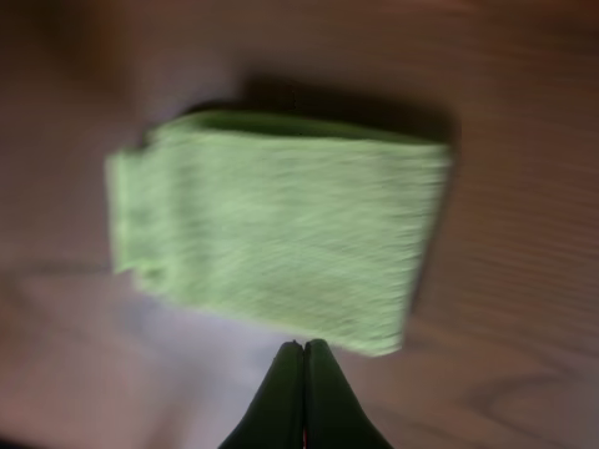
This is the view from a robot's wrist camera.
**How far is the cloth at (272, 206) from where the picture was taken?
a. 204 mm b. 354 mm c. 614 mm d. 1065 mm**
a

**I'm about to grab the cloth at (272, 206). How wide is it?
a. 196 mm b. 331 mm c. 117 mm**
c

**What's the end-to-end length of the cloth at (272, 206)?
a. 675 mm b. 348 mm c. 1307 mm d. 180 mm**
d

